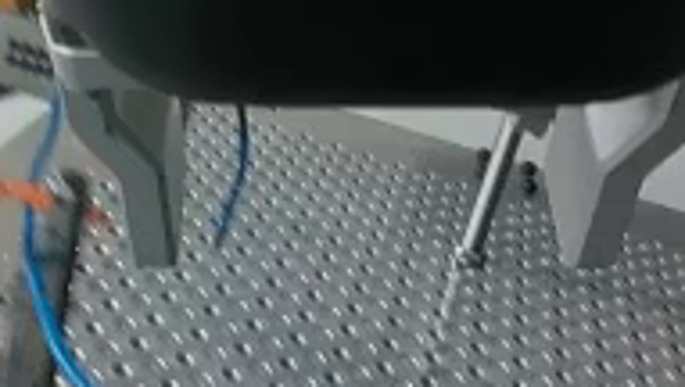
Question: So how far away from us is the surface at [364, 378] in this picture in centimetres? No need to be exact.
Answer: The camera sees the surface at [364, 378] at a depth of 47 cm.

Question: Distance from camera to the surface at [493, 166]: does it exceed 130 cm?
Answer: No

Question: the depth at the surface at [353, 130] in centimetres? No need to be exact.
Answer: The surface at [353, 130] lies at roughly 71 cm from the camera.

